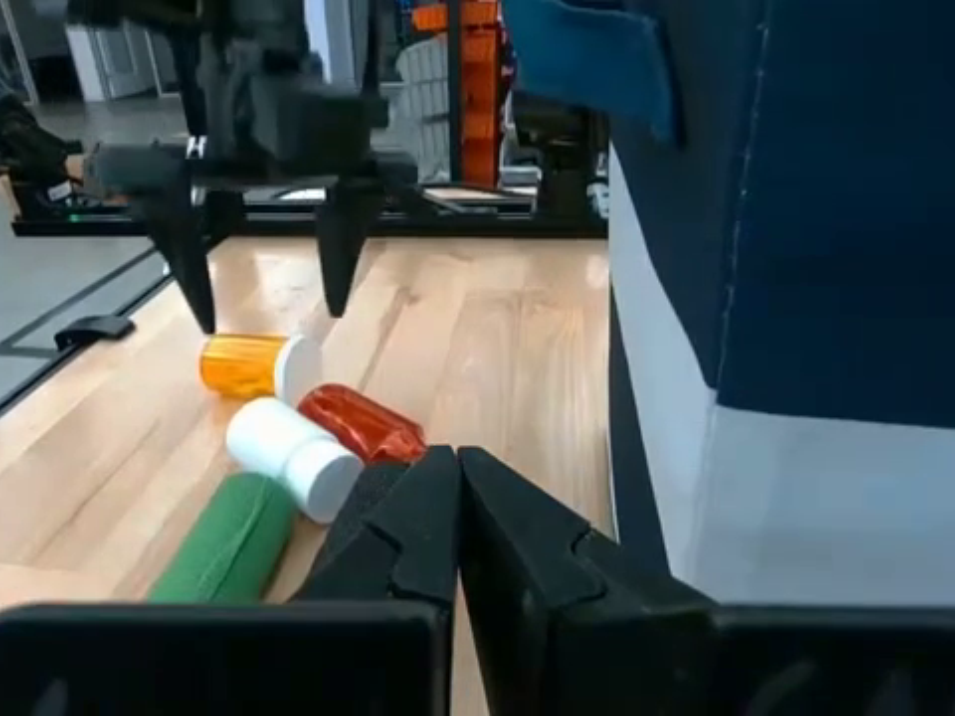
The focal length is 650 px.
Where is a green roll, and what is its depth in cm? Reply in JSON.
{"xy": [219, 569], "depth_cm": 25.3}
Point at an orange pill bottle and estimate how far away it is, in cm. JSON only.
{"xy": [375, 430], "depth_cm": 32.8}
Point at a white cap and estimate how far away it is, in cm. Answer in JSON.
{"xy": [299, 360], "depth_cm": 40.9}
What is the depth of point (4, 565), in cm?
30.7
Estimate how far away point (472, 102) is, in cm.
245.9
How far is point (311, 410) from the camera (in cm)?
34.9
